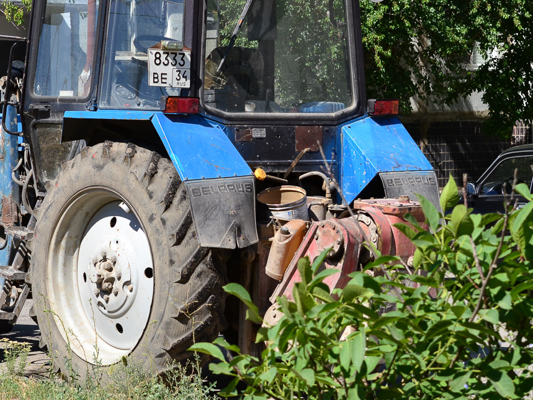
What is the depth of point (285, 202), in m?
9.562
